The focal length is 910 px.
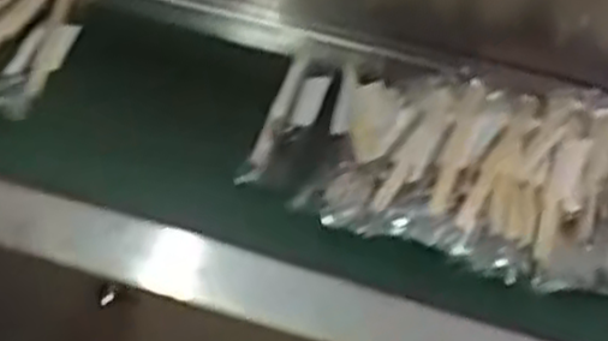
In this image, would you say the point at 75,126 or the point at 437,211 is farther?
the point at 75,126

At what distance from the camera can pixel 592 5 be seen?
49.40 inches

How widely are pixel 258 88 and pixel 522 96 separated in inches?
13.21

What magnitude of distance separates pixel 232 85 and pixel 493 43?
1.101 feet

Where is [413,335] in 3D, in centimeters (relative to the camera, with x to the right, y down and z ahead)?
(9.9, 15.1, 85.6)

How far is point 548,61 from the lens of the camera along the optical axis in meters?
1.23

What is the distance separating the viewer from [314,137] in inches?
38.58

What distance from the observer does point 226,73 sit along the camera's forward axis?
1145mm

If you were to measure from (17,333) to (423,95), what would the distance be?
0.51 metres

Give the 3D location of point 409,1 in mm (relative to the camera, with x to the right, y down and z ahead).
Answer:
(131, -214, 1184)

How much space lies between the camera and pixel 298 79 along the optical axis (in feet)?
3.46

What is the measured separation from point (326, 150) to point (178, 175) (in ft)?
0.98

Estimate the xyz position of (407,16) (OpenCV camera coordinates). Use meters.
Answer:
(0.129, -0.195, 1.178)

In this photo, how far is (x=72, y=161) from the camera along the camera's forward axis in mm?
1090

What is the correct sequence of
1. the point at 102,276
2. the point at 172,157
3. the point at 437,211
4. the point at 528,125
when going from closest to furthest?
the point at 102,276
the point at 437,211
the point at 528,125
the point at 172,157

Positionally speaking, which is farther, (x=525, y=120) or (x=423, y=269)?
(x=525, y=120)

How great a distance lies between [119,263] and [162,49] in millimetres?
329

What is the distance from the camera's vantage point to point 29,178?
42.43 inches

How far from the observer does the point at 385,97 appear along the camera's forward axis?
3.414ft

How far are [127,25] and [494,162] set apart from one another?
0.42 metres

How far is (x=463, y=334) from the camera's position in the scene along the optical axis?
2.831 ft

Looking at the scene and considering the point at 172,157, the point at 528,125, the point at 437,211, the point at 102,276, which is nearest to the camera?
the point at 102,276

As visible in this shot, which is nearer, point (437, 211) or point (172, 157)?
point (437, 211)
